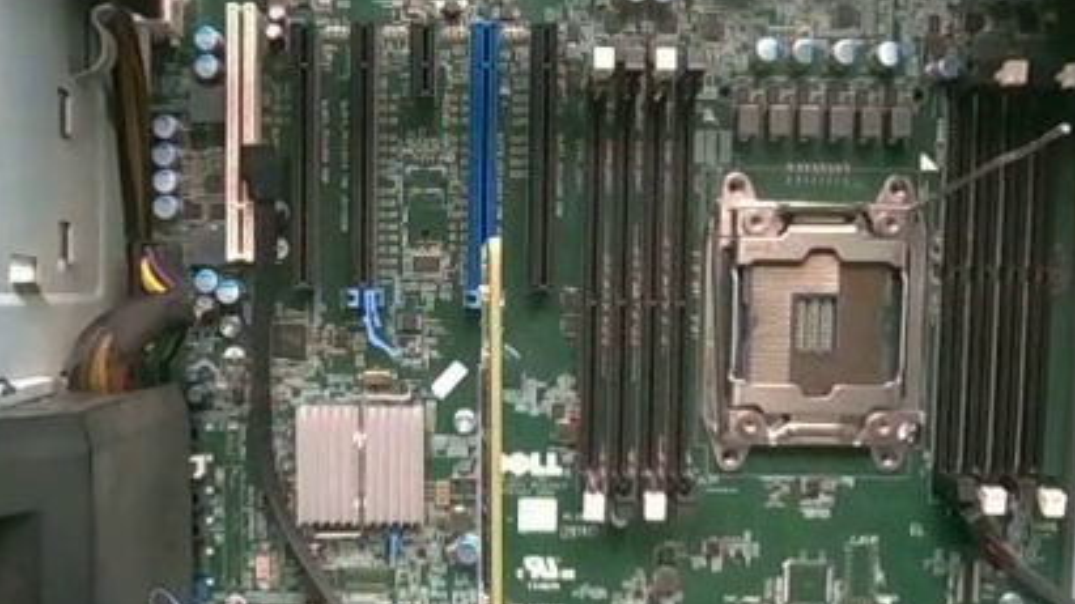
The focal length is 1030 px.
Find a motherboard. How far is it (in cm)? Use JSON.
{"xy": [715, 118], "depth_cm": 35.6}
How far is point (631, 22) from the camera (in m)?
0.35
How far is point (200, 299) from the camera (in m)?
0.36
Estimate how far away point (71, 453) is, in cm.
24.6
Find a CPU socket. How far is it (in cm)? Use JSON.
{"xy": [814, 283], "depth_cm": 35.7}
